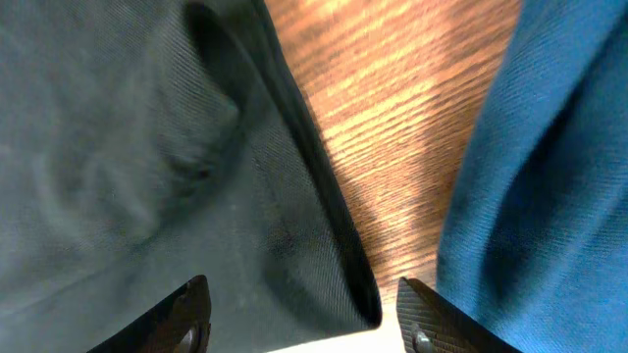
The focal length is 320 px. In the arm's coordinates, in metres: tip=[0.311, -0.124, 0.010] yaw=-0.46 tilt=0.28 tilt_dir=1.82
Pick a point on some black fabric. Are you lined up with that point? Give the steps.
Black fabric: at (105, 112)
Where the gripper would land: (319, 266)
Gap right in the picture ≈ -0.083 m
Gap up in the picture ≈ 0.053 m
Picture right, in the arm's axes = (cos(yaw), sin(yaw)) = (cos(-0.46), sin(-0.46)) = (0.896, -0.444)
Picture up, in the arm's axes = (-sin(yaw), cos(yaw)) = (0.444, 0.896)
Move = gap right × picture right + gap up × picture up = -0.083 × (0.896, -0.444) + 0.053 × (0.444, 0.896) = (-0.051, 0.084) m
Target = tip + move = (0.311, -0.124) + (-0.051, 0.084) = (0.260, -0.040) m
Distance to move = √((-0.051)² + 0.084²) = 0.098 m
Lined up (within 0.02 m)? 0.098 ≥ 0.02, so no
